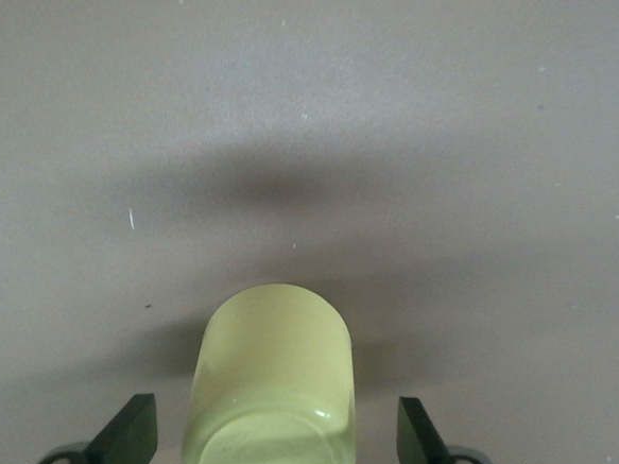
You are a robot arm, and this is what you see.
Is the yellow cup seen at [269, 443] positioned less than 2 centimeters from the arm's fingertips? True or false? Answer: False
